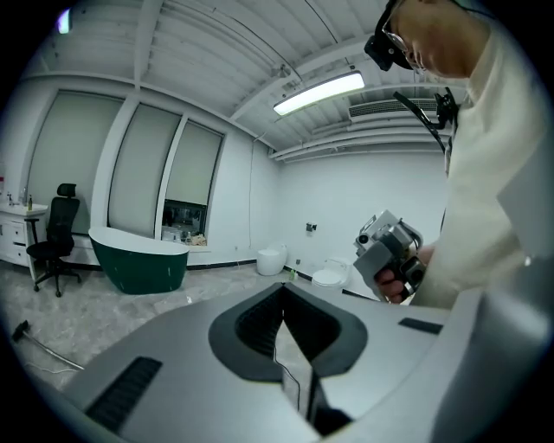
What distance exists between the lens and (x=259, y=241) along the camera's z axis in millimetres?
2954

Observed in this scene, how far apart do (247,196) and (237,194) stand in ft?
0.718

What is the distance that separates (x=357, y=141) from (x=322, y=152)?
0.820 metres

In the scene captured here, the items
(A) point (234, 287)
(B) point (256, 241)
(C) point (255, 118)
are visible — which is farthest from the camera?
(B) point (256, 241)

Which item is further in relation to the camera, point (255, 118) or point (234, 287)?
point (255, 118)

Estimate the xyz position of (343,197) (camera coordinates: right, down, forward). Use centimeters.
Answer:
(109.9, -41.3, 215.3)

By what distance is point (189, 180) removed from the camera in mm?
1927

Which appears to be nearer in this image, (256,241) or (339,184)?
(339,184)

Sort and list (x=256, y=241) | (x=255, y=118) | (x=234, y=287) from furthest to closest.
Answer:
(x=256, y=241)
(x=255, y=118)
(x=234, y=287)

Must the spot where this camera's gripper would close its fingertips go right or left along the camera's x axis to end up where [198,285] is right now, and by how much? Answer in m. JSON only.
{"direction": "left", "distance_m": 1.149}

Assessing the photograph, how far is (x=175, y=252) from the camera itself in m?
1.512

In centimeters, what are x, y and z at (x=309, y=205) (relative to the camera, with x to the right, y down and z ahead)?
(58.1, -31.5, 257.5)

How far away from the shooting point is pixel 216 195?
2175 mm

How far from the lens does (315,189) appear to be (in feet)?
8.247

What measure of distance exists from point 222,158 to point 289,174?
1.529m

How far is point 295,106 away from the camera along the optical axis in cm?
138.5

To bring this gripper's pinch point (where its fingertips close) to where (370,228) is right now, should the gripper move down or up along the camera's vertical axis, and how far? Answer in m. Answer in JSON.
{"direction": "up", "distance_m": 0.038}

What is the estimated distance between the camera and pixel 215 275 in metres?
1.976

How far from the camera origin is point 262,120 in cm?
211.4

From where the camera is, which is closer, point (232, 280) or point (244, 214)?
point (232, 280)

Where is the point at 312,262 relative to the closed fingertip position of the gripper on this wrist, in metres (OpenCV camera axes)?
(0.610, 0.735, 2.283)

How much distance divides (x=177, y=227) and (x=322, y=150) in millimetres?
3099

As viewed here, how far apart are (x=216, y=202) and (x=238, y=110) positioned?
160.2 cm

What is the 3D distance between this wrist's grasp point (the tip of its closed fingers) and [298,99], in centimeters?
193.7

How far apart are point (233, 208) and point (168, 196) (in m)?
1.153

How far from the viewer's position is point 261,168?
2.803 m

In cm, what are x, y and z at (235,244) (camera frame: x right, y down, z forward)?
(-89.6, 46.9, 254.5)
